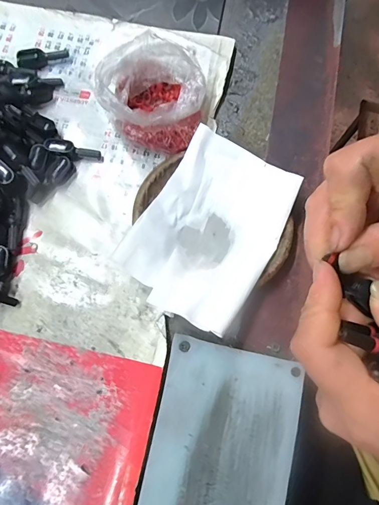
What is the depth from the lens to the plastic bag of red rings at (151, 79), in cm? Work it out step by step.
Edges: (149, 31), (150, 150)
Physical span across the view ~ 9.3 cm
Span in the image = sqrt((150 - 149)**2 + (150 - 31)**2) = 119 px
Focal length ~ 360 px
Distance from the camera = focal length * physical span / span in the image = 360 * 9.3 / 119 = 28.1 cm
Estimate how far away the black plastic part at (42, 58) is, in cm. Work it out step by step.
Edges: (16, 58), (69, 58)
Physical span across the view ~ 4.5 cm
Span in the image = 69 - 16 = 53 px
Distance from the camera = focal length * physical span / span in the image = 360 * 4.5 / 53 = 30.6 cm
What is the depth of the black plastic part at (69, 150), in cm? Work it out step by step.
Edges: (44, 142), (101, 161)
Physical span across the view ~ 4.8 cm
Span in the image = sqrt((101 - 44)**2 + (161 - 142)**2) = 60 px
Distance from the camera = focal length * physical span / span in the image = 360 * 4.8 / 60 = 28.8 cm
